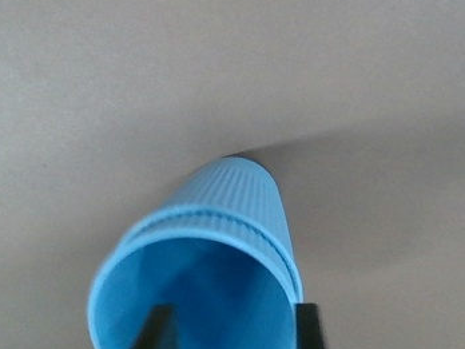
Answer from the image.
Measured from the fingertips, the blue cup at 213,254 is 118mm away.
